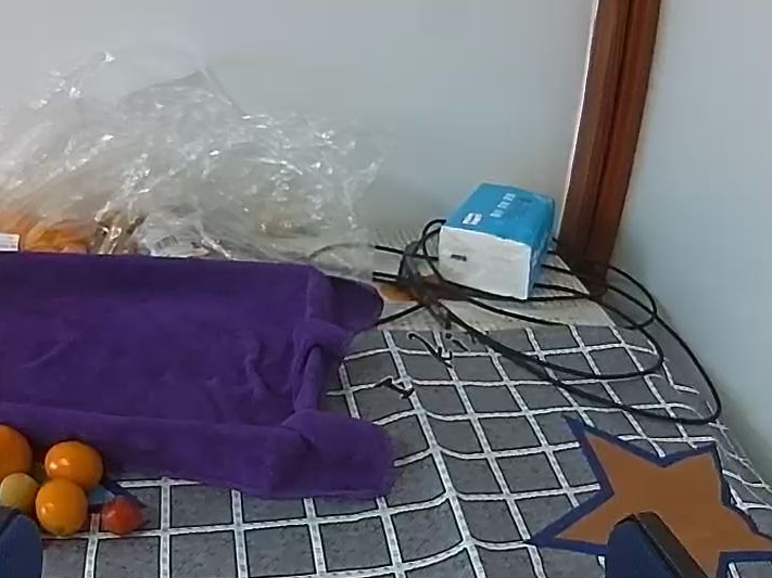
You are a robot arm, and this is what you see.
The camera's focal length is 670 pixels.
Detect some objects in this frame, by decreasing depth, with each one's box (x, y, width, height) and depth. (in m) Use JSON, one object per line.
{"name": "black cable", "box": [374, 220, 348, 206], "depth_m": 0.635}
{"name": "orange fruit", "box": [45, 441, 59, 49], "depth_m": 0.372}
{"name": "orange fruit", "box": [34, 478, 55, 58], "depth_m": 0.347}

